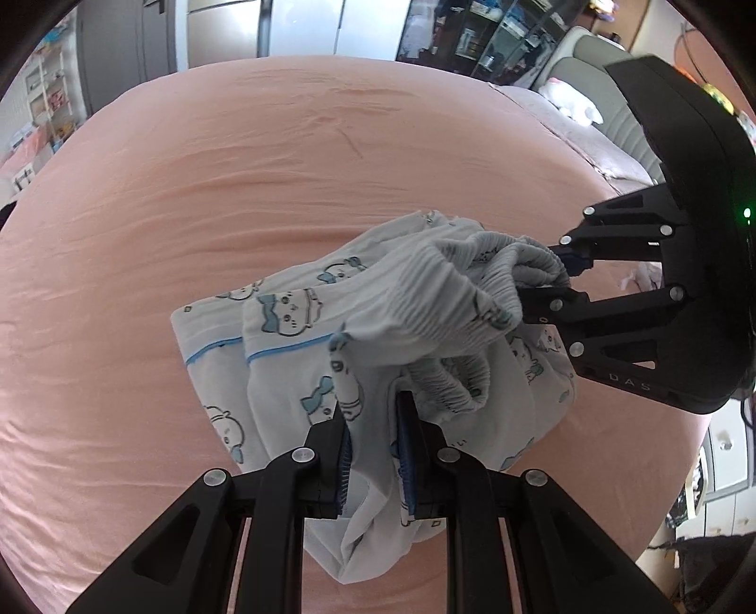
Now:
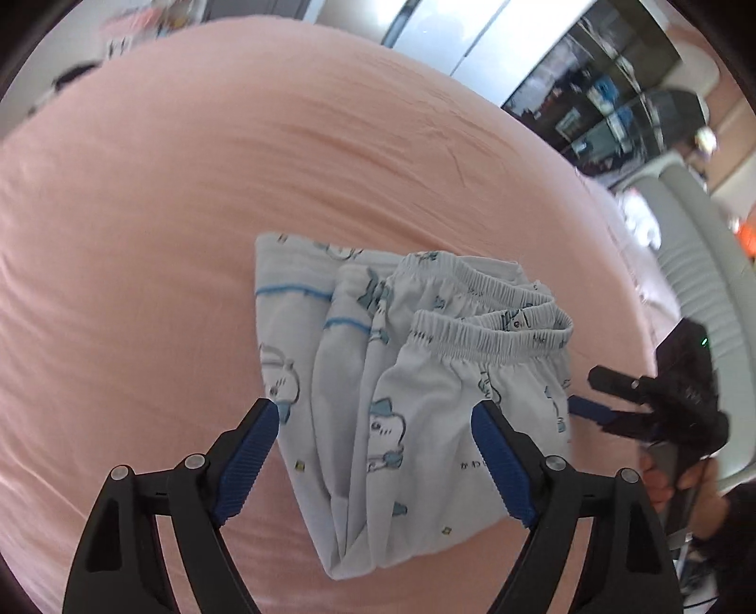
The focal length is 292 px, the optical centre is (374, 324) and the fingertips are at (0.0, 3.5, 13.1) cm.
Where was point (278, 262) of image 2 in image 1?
[191, 331]
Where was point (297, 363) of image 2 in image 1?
[233, 409]
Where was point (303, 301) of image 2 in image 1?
[220, 354]
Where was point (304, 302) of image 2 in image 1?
[222, 354]
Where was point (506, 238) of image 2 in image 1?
[416, 189]
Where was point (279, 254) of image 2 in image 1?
[190, 322]
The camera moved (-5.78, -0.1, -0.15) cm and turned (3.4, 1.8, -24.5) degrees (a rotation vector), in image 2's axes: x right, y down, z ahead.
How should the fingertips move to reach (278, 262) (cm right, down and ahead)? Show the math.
In image 1: (191, 331)
Lens distortion: too large to triangulate
Depth ~ 15.9 cm
Right of the camera ~ -5.6 cm
Down from the camera ~ -3.5 cm
Offset = (right, down, depth) - fingertips = (-5.6, -3.5, 15.9) - (0.0, 3.5, 13.1) = (-5.6, -7.0, 2.8) cm
Between the fingers? no
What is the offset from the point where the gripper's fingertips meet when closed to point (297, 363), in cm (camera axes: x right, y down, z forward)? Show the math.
In image 1: (233, 409)
Lens distortion: too large to triangulate
Depth ~ 13.8 cm
Right of the camera ~ -3.8 cm
Down from the camera ~ 1.9 cm
Offset = (right, down, depth) - fingertips = (-3.8, 1.9, 13.8) - (0.0, 3.5, 13.1) = (-3.8, -1.6, 0.7) cm
Between the fingers? maybe
